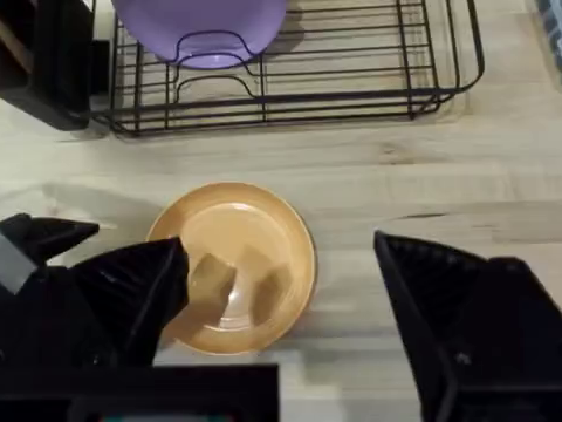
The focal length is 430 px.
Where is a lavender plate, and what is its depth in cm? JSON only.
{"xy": [199, 24], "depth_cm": 46.4}
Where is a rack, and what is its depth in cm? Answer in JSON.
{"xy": [279, 70], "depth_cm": 50.4}
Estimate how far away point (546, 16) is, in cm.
49.4
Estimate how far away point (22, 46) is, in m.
0.407
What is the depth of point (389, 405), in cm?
41.9
